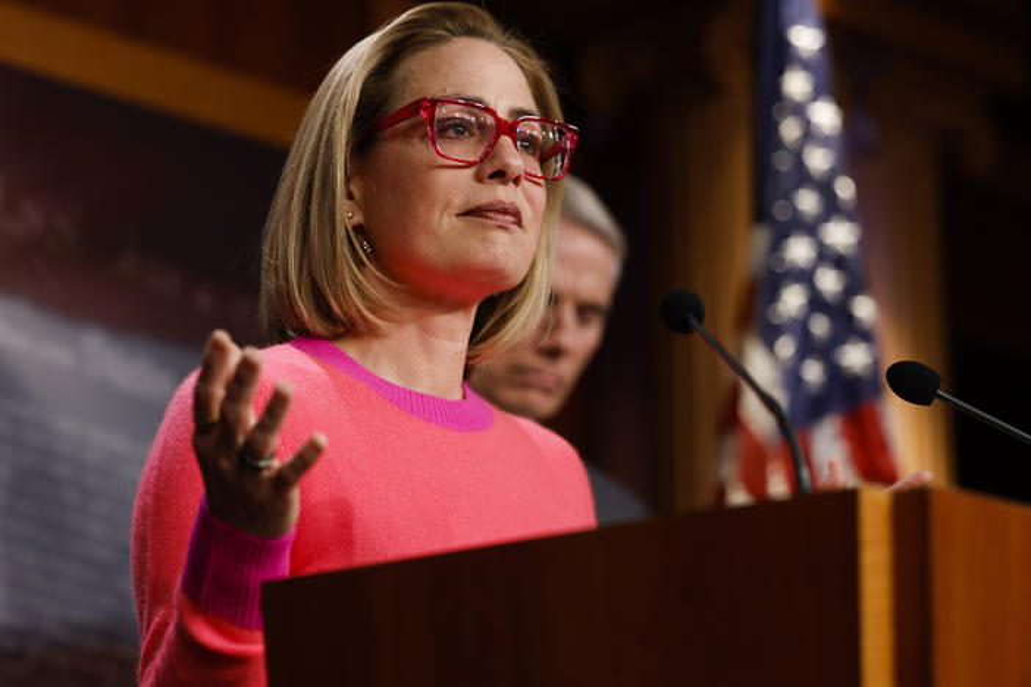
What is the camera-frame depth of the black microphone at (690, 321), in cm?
431.2
